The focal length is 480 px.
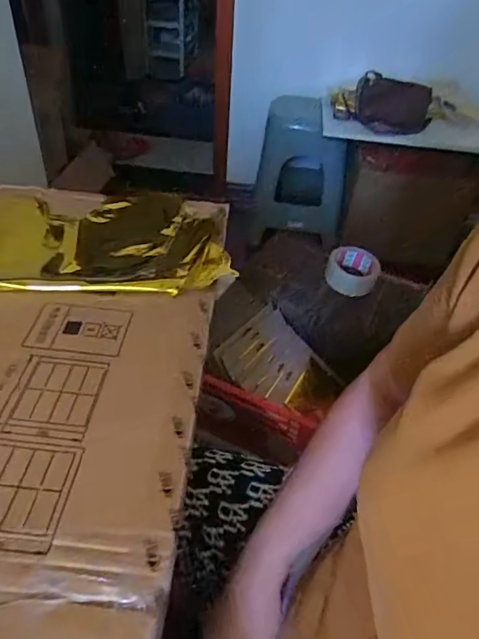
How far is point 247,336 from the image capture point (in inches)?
34.01

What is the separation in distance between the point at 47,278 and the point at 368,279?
2.101 feet

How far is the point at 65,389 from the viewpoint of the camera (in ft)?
1.372

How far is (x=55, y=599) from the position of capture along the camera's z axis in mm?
299

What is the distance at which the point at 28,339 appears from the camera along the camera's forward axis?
1.519 ft

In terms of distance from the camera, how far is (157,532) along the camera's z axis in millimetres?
336

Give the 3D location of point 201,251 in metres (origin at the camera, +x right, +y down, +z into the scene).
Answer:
(-0.046, -0.084, 0.596)

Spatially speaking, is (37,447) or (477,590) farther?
(37,447)

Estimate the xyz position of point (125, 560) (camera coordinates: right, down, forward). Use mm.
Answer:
(-76, 160, 320)

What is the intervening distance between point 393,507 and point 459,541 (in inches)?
1.64

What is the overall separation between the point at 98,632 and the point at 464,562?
0.214m

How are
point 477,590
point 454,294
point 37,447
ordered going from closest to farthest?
1. point 477,590
2. point 454,294
3. point 37,447

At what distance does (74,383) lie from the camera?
425 millimetres

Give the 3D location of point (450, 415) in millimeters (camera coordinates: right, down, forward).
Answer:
(104, 48, 240)

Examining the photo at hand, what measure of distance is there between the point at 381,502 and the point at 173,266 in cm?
37.7

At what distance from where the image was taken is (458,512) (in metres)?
0.219

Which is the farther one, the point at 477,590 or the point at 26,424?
the point at 26,424

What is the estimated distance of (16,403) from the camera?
15.89 inches

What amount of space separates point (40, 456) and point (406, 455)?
0.268m

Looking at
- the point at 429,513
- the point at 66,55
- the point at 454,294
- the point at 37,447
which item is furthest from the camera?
the point at 66,55

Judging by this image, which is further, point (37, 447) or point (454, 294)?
point (37, 447)

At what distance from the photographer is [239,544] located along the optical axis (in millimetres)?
547

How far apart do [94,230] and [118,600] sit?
43.7 centimetres
